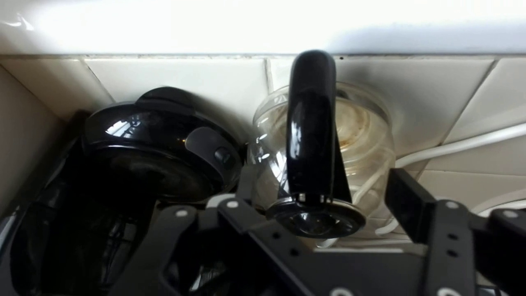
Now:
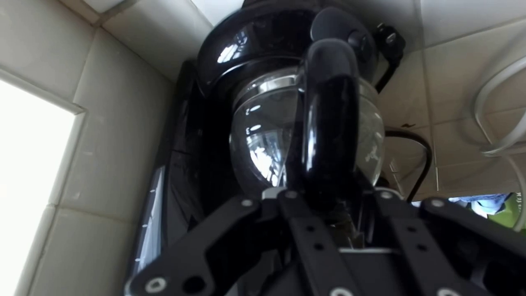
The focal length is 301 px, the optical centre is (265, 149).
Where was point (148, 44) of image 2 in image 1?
[45, 86]
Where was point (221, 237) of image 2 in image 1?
on the gripper
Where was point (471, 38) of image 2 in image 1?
hidden
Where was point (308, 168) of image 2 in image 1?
moved
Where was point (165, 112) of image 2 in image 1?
[41, 150]
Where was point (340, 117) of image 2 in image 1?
moved
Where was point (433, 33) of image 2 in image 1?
hidden
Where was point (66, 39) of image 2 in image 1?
out of view
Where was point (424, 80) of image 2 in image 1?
hidden
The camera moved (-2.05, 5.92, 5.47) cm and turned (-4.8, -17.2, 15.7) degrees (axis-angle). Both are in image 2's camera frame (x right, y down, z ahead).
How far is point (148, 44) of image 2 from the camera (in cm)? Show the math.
Same point in image 1: (45, 86)
Lens distortion: small
With the camera's turn undone = (45, 86) rotated by (4.8, 17.2, -15.7) degrees = (149, 114)
Disparity in y = 114 - 44 = 70 px
Pixels from centre = 114 - 149 = -35 px
Depth = (focal length * move down - pixels from centre * move ahead) / disparity = (301 * 5.92 - (-35) * 5.47) / 70 = (1781.92 - (-191.45)) / 70 = 1973.37 / 70 = 28.2 cm
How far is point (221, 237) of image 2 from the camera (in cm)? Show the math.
Same point in image 1: it moves with the camera, so can't triangulate
Depth by eye: about 9.8 cm
